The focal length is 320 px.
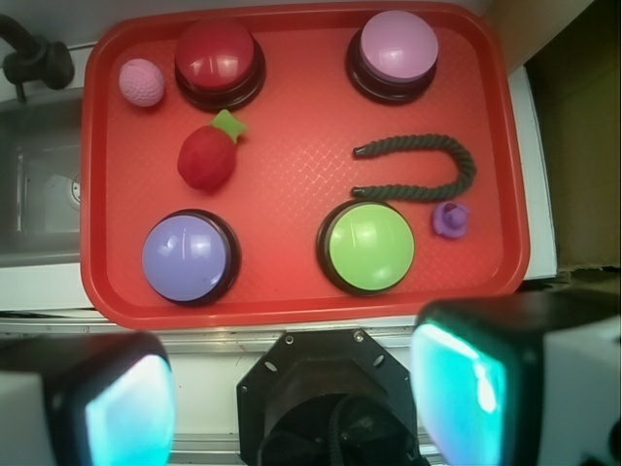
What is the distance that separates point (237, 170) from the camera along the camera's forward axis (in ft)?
0.987

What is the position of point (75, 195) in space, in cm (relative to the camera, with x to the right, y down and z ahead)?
(-21.2, -4.1, 29.8)

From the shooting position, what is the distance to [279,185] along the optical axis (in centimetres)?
30.0

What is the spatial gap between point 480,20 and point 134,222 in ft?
1.305

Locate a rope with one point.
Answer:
[466,169]

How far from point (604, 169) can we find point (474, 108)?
0.133m

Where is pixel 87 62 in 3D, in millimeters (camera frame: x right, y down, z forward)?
(-206, -174, 298)

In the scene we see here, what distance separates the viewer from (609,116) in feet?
0.847

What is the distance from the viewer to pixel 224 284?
27.3 cm

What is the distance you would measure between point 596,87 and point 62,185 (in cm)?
52.1

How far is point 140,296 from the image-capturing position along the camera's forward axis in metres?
0.289

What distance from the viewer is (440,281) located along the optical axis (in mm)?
296

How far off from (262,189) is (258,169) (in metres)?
0.020

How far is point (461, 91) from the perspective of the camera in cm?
31.1

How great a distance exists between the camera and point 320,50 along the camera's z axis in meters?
0.311
